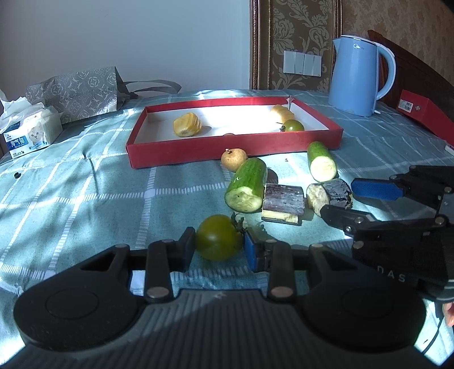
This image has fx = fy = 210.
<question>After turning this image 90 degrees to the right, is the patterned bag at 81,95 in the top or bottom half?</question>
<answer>top</answer>
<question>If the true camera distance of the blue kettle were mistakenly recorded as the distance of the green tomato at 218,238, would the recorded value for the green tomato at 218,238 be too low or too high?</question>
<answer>too high</answer>
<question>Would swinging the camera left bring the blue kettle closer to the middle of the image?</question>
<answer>no</answer>
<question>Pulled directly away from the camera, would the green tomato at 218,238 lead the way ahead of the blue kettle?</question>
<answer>no</answer>
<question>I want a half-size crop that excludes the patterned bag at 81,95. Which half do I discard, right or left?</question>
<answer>left</answer>
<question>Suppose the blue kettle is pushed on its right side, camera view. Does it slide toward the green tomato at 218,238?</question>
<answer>yes</answer>
